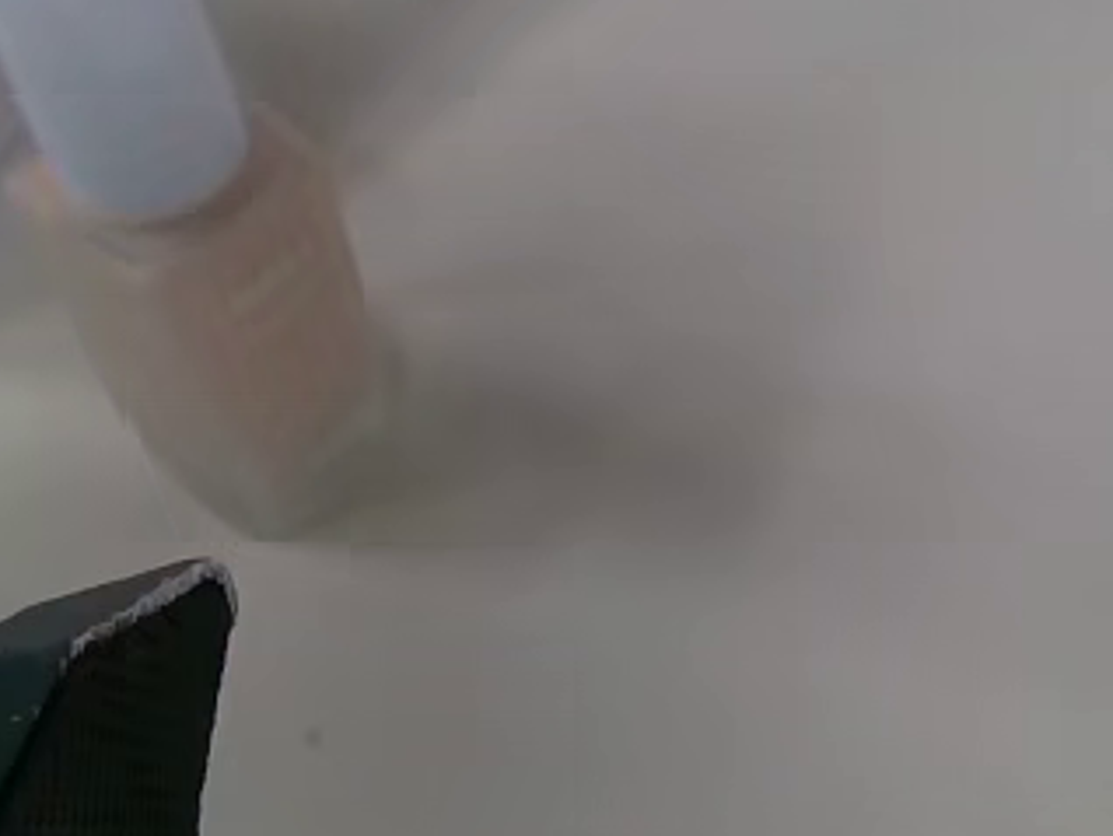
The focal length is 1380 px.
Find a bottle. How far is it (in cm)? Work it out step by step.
Location: (180, 215)
Endpoints: (30, 221), (255, 108)
Span in pixels = √((255 − 30)² + (221 − 108)²) = 252 px
True span ≈ 3.3 cm
Depth = focal length × true span / span in pixels = 1380 × 3.3 / 252 = 18.1 cm
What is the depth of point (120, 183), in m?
0.168
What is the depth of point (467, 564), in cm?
20.9
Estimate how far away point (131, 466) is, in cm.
22.4
